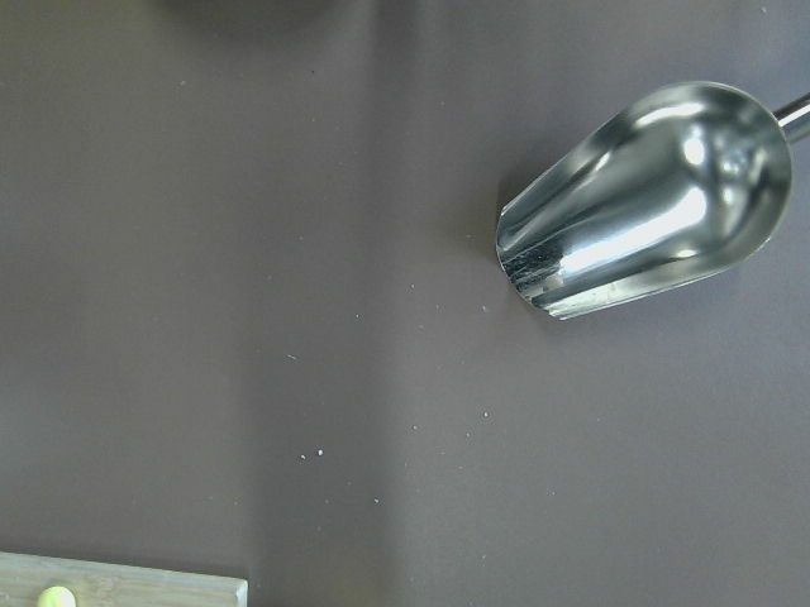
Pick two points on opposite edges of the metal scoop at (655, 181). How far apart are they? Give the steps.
Actual size ~ 9.9 cm
Endpoints: (616, 115), (711, 276)
Size in pixels = sqrt((711 - 616)**2 + (276 - 115)**2) = 187 px
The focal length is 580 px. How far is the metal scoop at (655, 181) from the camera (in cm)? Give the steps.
Depth = focal length * actual size / size in pixels = 580 * 9.9 / 187 = 30.7 cm
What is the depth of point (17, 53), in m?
0.35
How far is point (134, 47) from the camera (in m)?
0.35
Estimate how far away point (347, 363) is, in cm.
35.1
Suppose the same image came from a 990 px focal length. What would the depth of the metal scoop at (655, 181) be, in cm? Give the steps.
Depth = focal length * actual size / size in pixels = 990 * 9.9 / 187 = 52.4 cm
